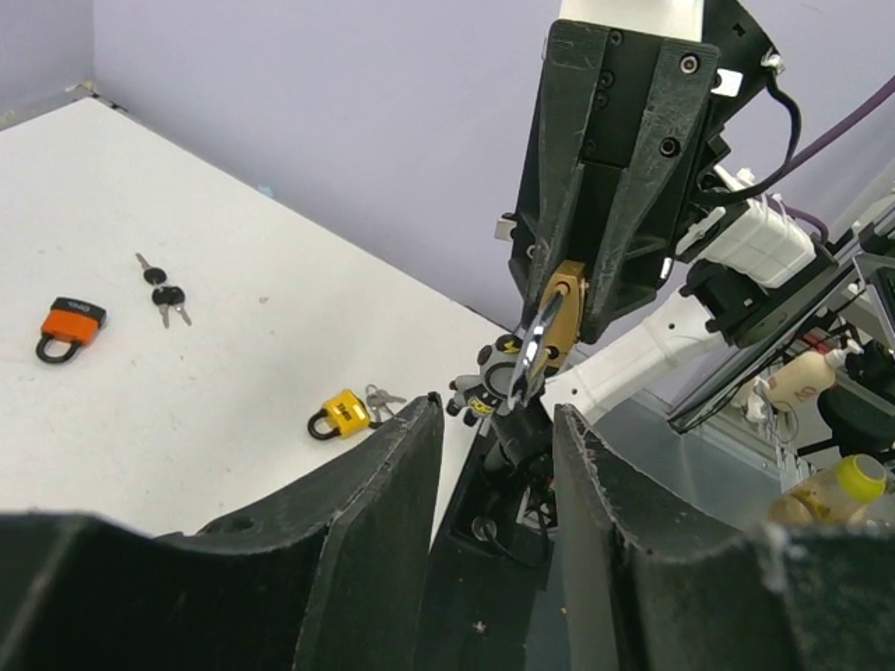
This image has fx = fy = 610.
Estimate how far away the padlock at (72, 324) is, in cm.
61.0
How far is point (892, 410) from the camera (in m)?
1.427
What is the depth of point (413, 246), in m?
0.938
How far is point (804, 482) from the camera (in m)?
0.940
